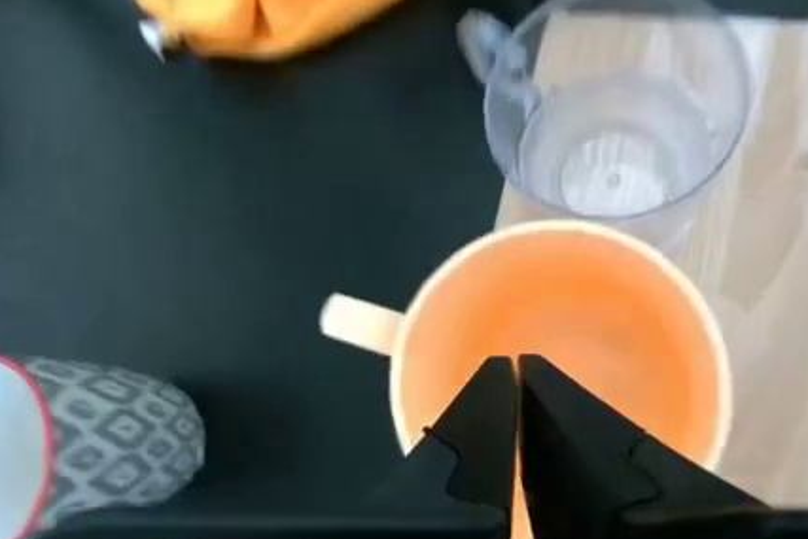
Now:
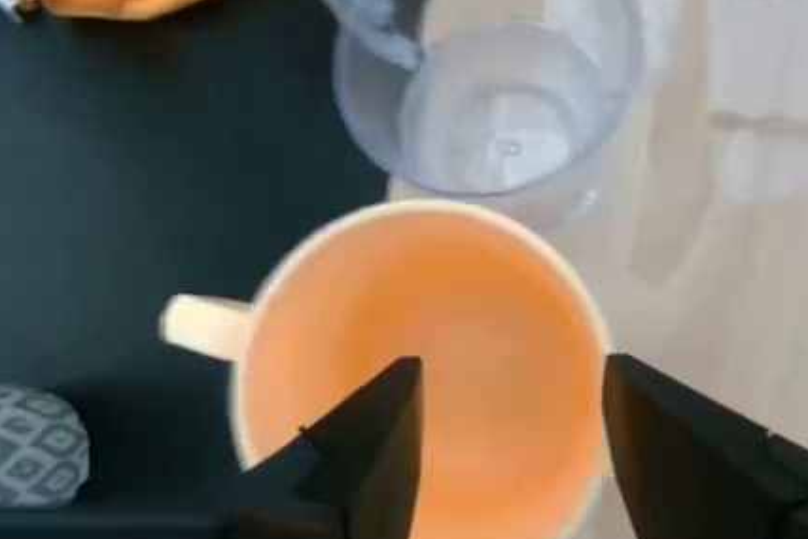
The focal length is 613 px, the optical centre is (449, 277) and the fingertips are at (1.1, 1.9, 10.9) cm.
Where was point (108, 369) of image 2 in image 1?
[221, 365]
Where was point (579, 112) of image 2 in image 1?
[680, 151]
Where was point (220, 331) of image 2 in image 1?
[380, 331]
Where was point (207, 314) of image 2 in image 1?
[367, 315]
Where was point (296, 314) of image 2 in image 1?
[442, 319]
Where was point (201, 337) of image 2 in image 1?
[363, 335]
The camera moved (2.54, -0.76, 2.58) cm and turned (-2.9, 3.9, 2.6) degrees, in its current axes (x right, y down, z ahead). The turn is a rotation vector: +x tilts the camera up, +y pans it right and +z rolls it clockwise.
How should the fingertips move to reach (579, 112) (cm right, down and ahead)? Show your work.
Same point in image 1: (680, 151)
Lens distortion: small
With the camera's turn undone = (680, 151) rotated by (2.9, -3.9, -2.6) degrees = (629, 112)
Parallax in x = 629 − 579 = 50 px
Pixels from centre = 629 − 449 = 180 px
Depth = (focal length × move right − pixels from centre × move ahead) ÷ parallax = (613 × 2.54 − 180 × 2.58) ÷ 50 = (1557.02 − 464.4) ÷ 50 = 1092.62 ÷ 50 = 21.9 cm
Right of the camera = (x − centre x) × depth ÷ focal length = (579 − 449) × 21.9 ÷ 613 = 4.6 cm
Down from the camera = (y − centre y) × depth ÷ focal length = (112 − 277) × 21.9 ÷ 613 = -5.9 cm
From the fingertips = (right, down, depth) − fingertips = (4.6, -5.9, 21.9) − (1.1, 1.9, 10.9) = (3.5, -7.8, 11.0) cm
Between the fingers? no
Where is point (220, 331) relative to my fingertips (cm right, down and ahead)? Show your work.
Same point in image 1: (380, 331)
Lens distortion: small
With the camera's turn undone = (380, 331) rotated by (2.9, -3.9, -2.6) degrees = (340, 304)
Parallax in x = 340 − 220 = 120 px
Pixels from centre = 340 − 449 = -109 px
Depth = (focal length × move right − pixels from centre × move ahead) ÷ parallax = (613 × 2.54 − (-109) × 2.58) ÷ 120 = (1557.02 − (-281.22)) ÷ 120 = 1838.24 ÷ 120 = 15.3 cm
Right of the camera = (x − centre x) × depth ÷ focal length = (220 − 449) × 15.3 ÷ 613 = -5.7 cm
Down from the camera = (y − centre y) × depth ÷ focal length = (331 − 277) × 15.3 ÷ 613 = 1.3 cm
From the fingertips = (right, down, depth) − fingertips = (-5.7, 1.3, 15.3) − (1.1, 1.9, 10.9) = (-6.8, -0.6, 4.4) cm
Between the fingers? no
